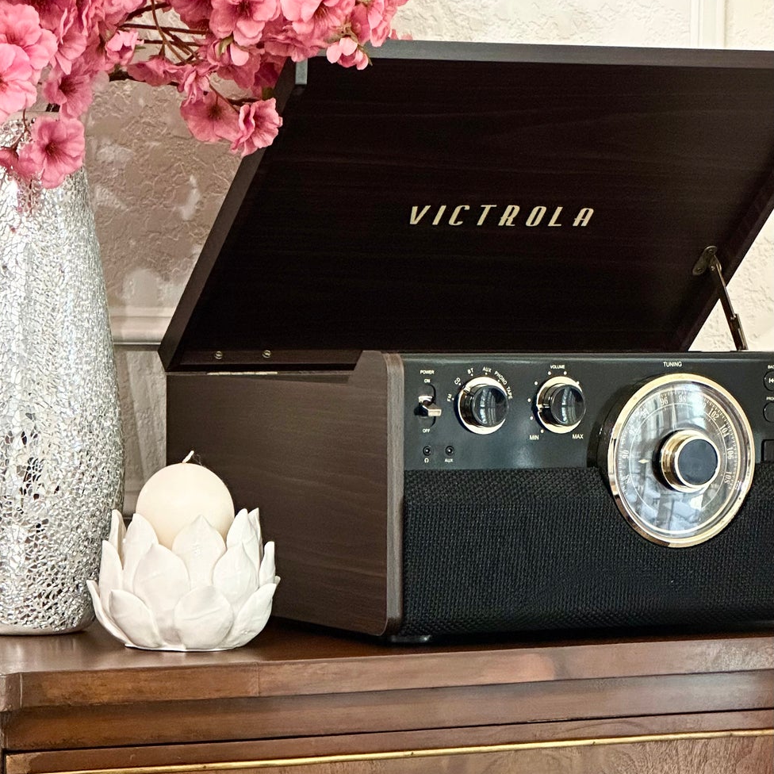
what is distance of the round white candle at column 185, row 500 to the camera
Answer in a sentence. The depth is 5.1 feet.
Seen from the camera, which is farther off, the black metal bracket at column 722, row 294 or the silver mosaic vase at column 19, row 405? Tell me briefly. The black metal bracket.
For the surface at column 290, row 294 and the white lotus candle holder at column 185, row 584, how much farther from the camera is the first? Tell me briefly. About 0.9 feet.
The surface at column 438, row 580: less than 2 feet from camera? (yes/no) No.
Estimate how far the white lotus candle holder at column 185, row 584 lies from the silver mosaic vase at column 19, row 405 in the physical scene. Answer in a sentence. It's about 0.5 feet.
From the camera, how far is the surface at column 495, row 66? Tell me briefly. About 5.5 feet.
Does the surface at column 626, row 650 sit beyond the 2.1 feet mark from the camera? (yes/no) Yes.
